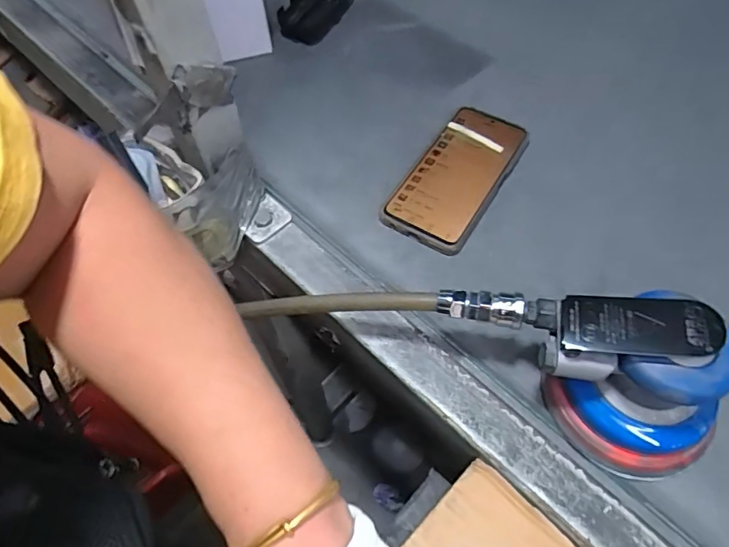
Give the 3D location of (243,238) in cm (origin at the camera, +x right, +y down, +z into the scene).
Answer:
(-10.4, -3.0, 44.3)

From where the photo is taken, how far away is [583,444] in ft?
1.107

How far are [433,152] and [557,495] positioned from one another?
306 millimetres

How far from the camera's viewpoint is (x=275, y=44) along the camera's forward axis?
0.596 metres

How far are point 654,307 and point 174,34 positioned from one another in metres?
0.322

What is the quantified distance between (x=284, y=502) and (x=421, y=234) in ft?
0.862

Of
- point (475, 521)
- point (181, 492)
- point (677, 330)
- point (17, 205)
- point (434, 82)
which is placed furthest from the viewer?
point (181, 492)

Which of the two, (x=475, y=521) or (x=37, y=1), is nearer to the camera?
(x=475, y=521)

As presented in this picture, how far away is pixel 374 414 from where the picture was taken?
1084mm

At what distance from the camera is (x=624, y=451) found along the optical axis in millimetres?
327

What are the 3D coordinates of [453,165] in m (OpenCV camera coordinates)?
(0.083, -0.099, 0.466)

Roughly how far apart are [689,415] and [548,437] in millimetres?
88

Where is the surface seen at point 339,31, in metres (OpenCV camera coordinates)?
(-0.029, -0.287, 0.604)

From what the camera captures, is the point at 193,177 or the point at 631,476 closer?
the point at 631,476

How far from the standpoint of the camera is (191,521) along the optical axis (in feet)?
3.205

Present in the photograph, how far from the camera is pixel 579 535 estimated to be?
0.310 m

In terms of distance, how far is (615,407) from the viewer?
325 millimetres

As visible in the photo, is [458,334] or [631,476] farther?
[458,334]

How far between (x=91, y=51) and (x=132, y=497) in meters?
0.502

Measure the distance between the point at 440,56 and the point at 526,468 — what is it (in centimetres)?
43.2

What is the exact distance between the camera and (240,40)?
0.582 metres

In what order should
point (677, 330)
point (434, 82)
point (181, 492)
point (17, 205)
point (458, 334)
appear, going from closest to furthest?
point (17, 205) < point (677, 330) < point (458, 334) < point (434, 82) < point (181, 492)

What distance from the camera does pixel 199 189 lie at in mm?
384
